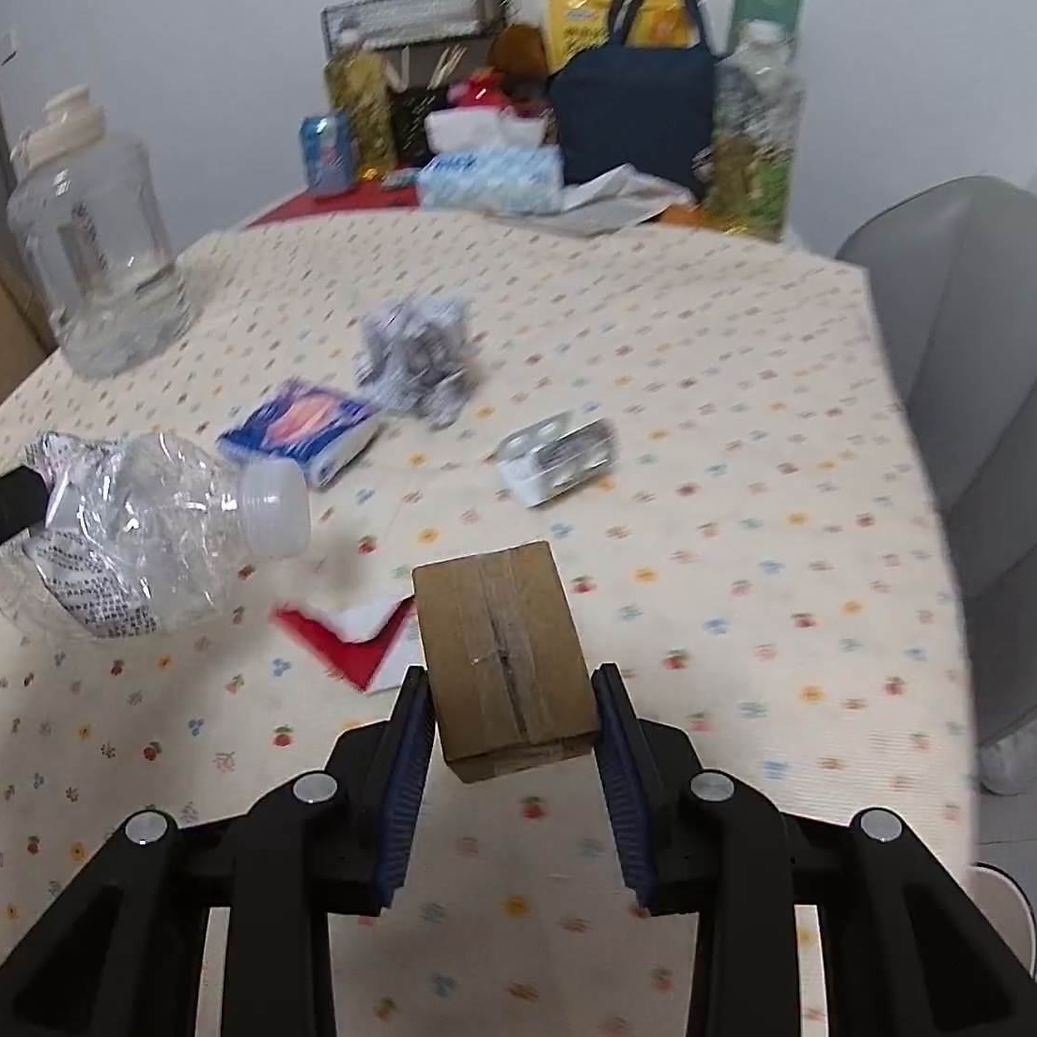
> The small cardboard box located at column 504, row 658 stays put; to reach it, must the blister pack move farther from the camera or closer to it?
[a] closer
[b] farther
a
> To end up at the small cardboard box located at column 504, row 658, does the blue packet have to move farther from the camera or closer to it?
[a] farther
[b] closer
b
> The red-and-white wrapper is the target. Which way does the blister pack have to move in the image to reach it, right or left?
[a] right
[b] left
b
> Do you think the blister pack is narrow enough for the gripper fingers if they open to 10 cm?
[a] No
[b] Yes
b
